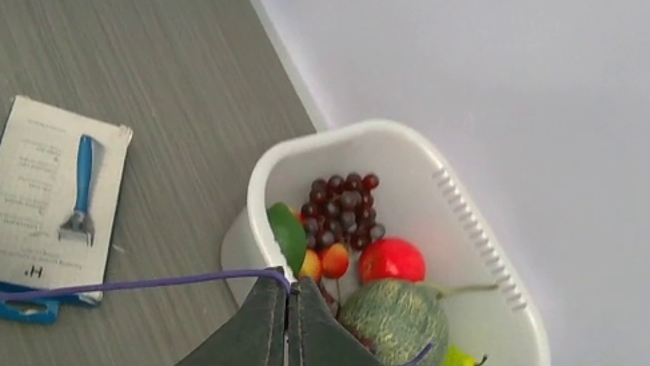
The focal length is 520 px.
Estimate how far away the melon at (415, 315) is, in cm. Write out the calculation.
Actual size ≈ 8.1 cm
Opposite edges: (413, 358), (418, 282)
Apparent size = √((418 − 413)² + (358 − 282)²) = 76 px
Distance from the camera = focal length × actual size ÷ apparent size = 520 × 8.1 ÷ 76 = 55.4 cm
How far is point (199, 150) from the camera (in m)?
0.626
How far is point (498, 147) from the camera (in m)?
0.581
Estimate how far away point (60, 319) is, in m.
0.471
